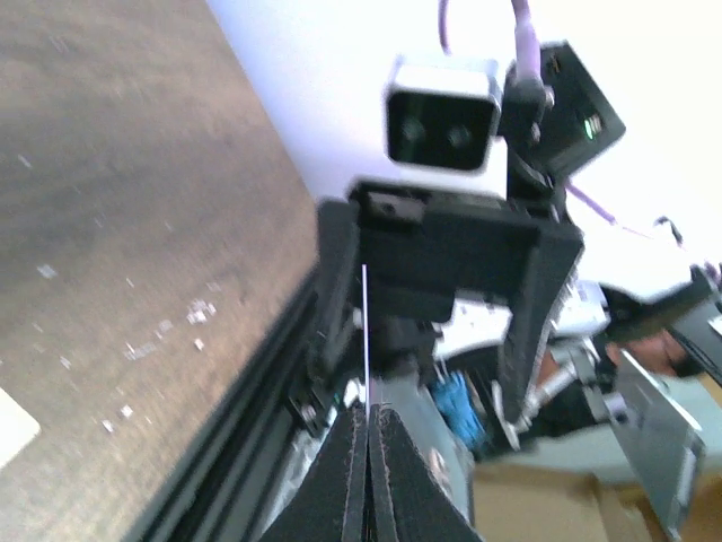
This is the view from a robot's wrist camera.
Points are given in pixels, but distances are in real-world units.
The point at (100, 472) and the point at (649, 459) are 0.85 m apart.
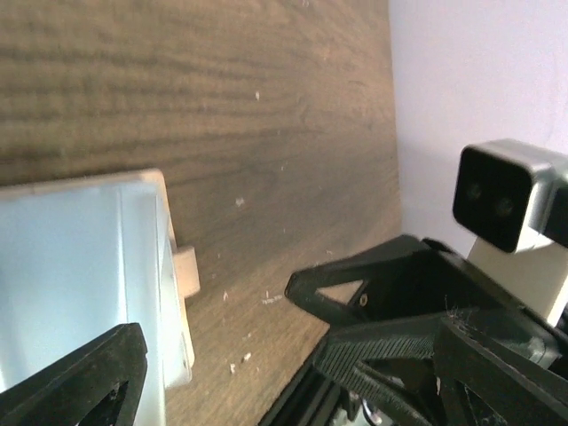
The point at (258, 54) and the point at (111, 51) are 0.12 m apart.
